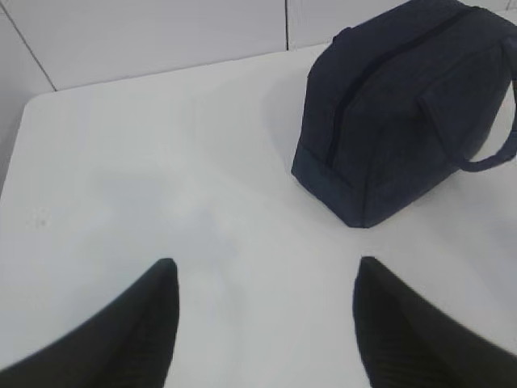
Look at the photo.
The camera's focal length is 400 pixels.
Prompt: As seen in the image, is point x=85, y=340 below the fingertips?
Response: yes

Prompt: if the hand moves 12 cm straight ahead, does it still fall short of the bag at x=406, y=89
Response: yes

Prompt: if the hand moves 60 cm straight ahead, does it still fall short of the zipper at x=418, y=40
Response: no

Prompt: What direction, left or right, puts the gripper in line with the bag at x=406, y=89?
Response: right

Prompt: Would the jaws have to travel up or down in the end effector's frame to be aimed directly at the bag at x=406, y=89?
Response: up

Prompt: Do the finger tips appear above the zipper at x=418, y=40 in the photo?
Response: no

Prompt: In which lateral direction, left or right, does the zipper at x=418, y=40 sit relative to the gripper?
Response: right

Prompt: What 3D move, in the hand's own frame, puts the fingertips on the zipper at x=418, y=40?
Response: right 13.5 cm, up 6.5 cm and forward 27.2 cm

